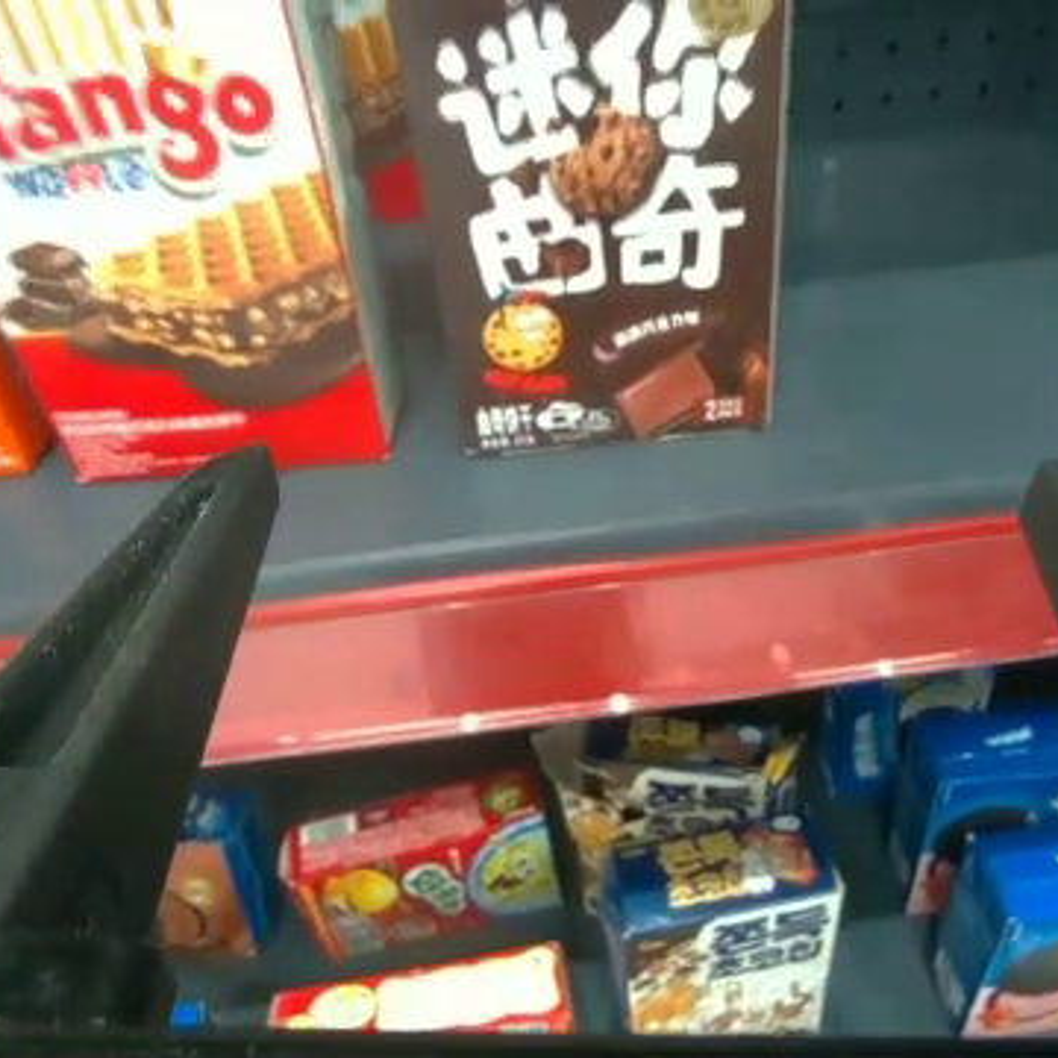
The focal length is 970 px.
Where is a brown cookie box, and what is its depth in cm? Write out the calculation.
Pixel: (580, 221)
Endpoints: (424, 227), (780, 227)
Apparent size = 780 - 424 = 356 px
Real size ≈ 9.2 cm
Depth = focal length · real size / apparent size = 970 · 9.2 / 356 = 25.1 cm
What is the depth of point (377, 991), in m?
0.466
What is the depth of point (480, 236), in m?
0.246
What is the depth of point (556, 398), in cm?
27.7
